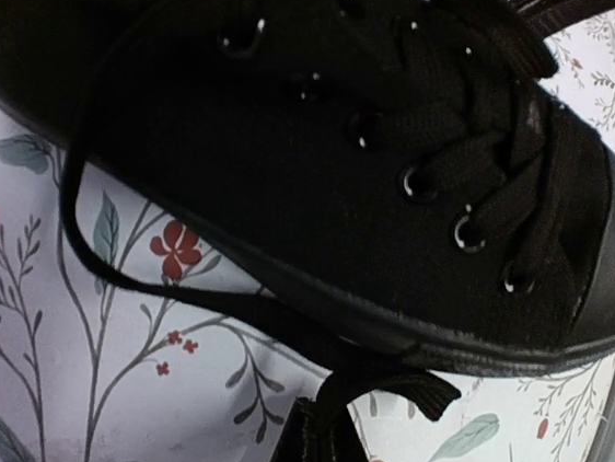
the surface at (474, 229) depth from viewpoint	7.2 centimeters.
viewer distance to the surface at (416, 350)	8.1 centimeters.
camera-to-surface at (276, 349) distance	10.1 centimeters.
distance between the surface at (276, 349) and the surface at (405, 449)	5.3 centimeters.
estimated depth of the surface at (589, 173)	7.7 centimeters.
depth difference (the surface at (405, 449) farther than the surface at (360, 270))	3.1 centimeters.
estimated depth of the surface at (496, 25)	7.8 centimeters.
